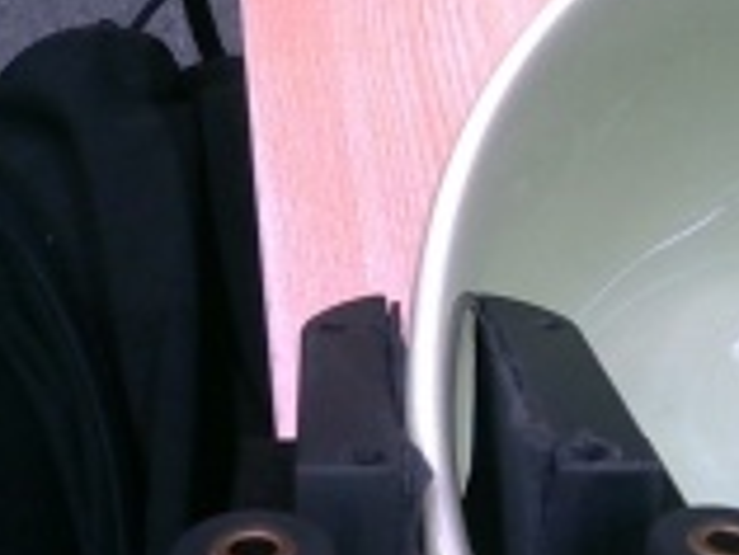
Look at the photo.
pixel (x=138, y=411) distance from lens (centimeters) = 25.2
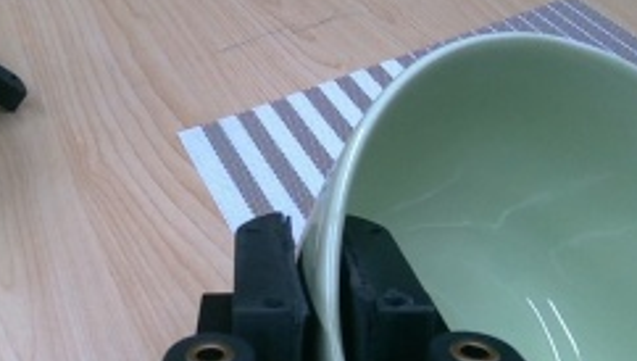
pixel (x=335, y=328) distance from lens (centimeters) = 8.2
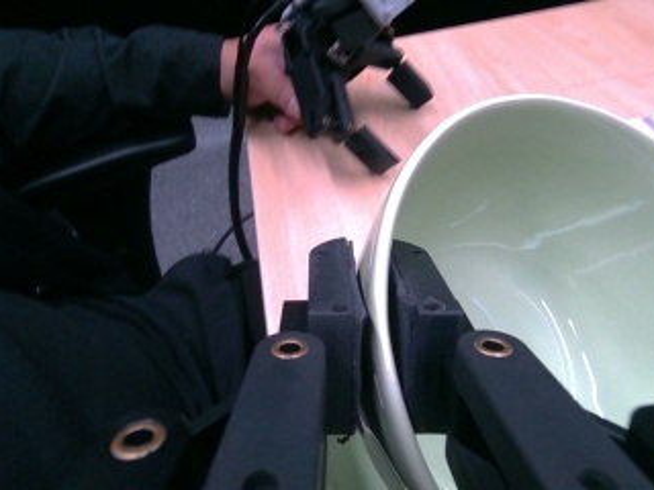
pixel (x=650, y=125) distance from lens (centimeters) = 35.3
